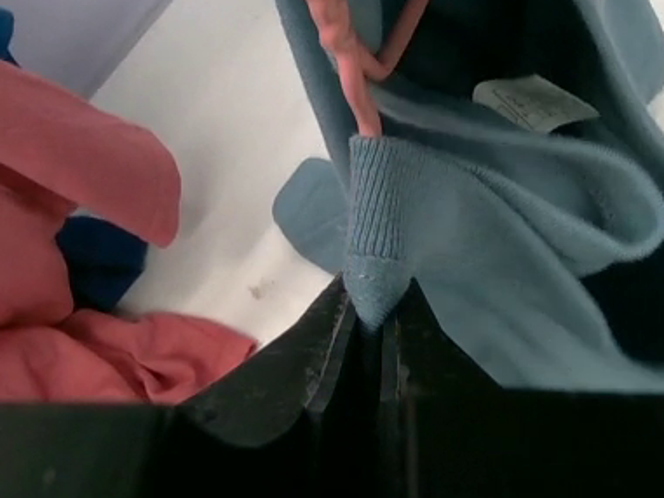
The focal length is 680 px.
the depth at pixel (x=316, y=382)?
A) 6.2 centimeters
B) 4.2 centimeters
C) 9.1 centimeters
C

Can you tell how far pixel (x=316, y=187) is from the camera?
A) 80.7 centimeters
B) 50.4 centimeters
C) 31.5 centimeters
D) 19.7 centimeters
B

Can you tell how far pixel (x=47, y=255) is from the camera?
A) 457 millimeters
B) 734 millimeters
A

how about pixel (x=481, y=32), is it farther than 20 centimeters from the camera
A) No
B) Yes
A

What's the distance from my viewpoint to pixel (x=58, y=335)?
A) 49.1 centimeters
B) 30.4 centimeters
A

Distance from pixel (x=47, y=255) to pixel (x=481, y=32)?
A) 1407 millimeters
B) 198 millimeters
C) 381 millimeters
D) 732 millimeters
C

